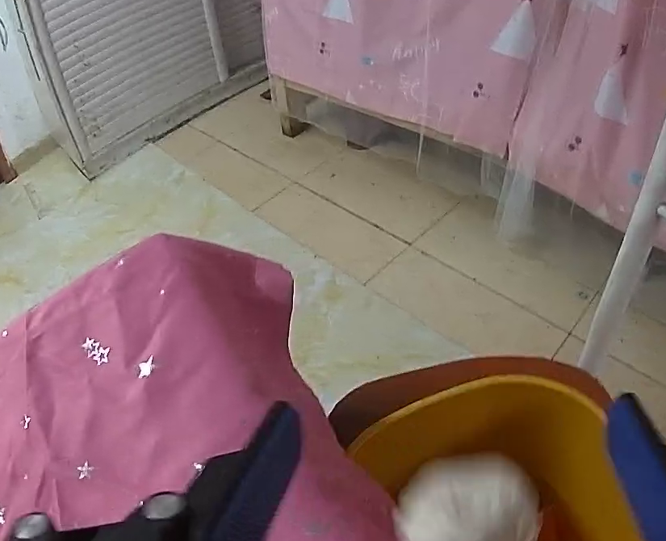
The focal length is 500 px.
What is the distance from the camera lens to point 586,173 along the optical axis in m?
0.996

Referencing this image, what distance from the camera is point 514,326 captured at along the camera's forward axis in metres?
1.122

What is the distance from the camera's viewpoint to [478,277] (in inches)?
48.97

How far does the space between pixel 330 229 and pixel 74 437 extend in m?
1.250

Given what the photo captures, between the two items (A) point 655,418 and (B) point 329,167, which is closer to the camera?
(A) point 655,418

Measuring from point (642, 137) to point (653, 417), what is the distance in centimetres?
62.7

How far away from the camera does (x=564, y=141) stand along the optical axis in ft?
3.291

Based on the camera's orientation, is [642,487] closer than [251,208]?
Yes

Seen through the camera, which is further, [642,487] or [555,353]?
[555,353]

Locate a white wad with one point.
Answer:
(471, 511)

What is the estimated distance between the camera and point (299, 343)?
119.4cm

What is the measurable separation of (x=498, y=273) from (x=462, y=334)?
0.720 ft

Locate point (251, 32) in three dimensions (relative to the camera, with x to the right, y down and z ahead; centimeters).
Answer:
(-43.6, -110.9, 215.2)

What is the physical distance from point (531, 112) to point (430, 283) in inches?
19.66

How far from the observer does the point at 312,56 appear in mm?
1477

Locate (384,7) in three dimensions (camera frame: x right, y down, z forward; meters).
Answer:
(0.107, -0.712, 1.211)

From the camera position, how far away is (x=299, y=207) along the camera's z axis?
1549 mm

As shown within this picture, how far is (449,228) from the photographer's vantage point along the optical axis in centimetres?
138.1
